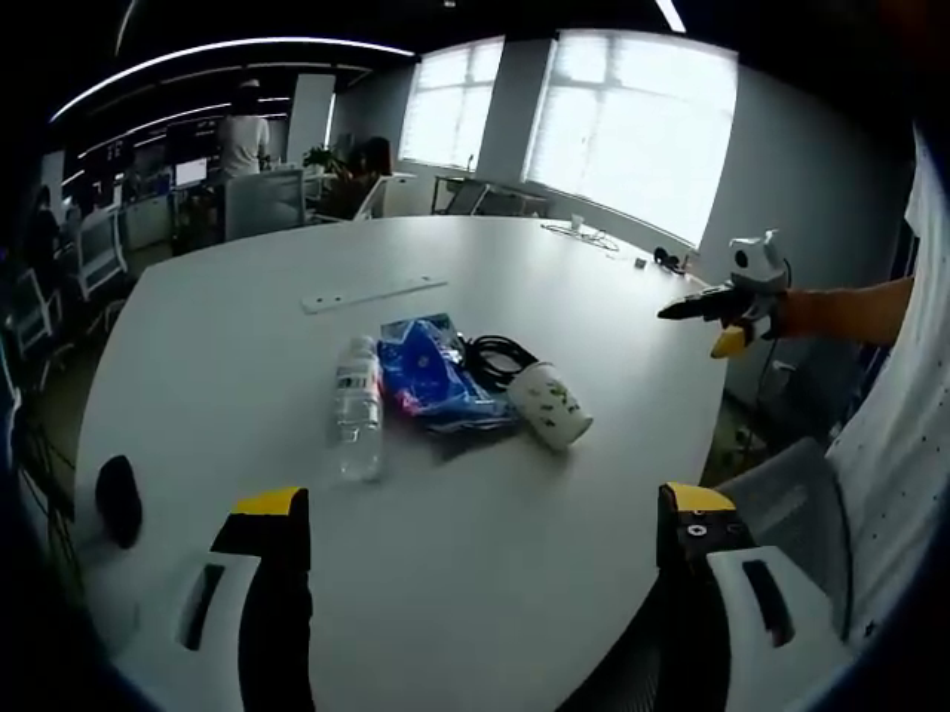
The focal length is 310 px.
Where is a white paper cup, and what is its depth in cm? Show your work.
Position in the image: (539, 393)
Endpoints: (522, 371), (573, 440)
Size in the image = sqrt((573 - 522)^2 + (440 - 371)^2) = 86 px
Real size: about 9.2 cm
Depth = focal length * real size / size in the image = 310 * 9.2 / 86 = 33.2 cm
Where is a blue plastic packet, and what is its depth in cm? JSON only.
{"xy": [426, 381], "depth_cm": 33.6}
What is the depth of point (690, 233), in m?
1.862
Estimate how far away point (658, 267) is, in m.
1.379
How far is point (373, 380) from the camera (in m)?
0.289
